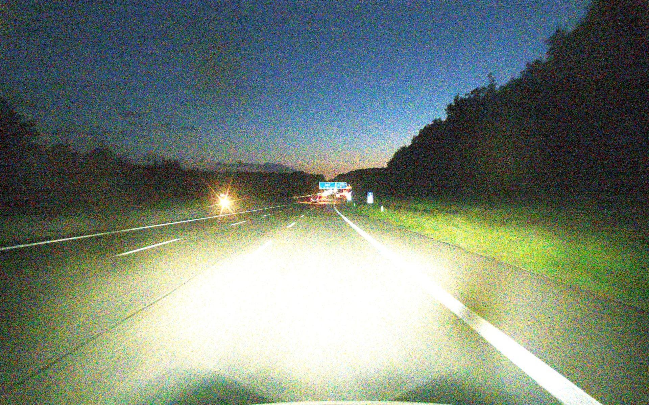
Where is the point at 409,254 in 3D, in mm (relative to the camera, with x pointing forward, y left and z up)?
(16405, -2394, -1603)

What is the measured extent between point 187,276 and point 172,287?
1403 millimetres

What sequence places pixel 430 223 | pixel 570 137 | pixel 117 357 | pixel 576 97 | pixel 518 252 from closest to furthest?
1. pixel 117 357
2. pixel 518 252
3. pixel 430 223
4. pixel 570 137
5. pixel 576 97

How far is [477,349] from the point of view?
5.84 meters

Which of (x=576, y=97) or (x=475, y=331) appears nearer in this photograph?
(x=475, y=331)

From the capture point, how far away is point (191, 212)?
1697 inches

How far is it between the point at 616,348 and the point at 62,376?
5560 millimetres

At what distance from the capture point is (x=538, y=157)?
3281 cm

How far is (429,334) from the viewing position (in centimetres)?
650

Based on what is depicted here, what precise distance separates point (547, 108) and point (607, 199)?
29636 millimetres

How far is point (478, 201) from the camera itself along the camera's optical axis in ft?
114

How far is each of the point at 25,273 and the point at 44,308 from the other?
411 cm

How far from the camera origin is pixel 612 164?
77.4 feet

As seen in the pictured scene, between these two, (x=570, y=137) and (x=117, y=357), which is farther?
(x=570, y=137)

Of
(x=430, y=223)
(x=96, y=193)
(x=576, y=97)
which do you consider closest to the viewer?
(x=430, y=223)

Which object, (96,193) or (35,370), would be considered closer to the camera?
(35,370)

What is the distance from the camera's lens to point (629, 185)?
17.0 meters

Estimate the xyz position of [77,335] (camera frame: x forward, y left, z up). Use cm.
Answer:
(615, 284, -146)

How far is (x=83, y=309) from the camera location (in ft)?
24.6

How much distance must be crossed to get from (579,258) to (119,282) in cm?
959

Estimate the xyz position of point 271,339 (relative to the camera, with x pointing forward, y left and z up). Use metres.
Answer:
(6.18, 0.66, -1.52)

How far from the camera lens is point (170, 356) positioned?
17.7ft

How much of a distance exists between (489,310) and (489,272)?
4672mm
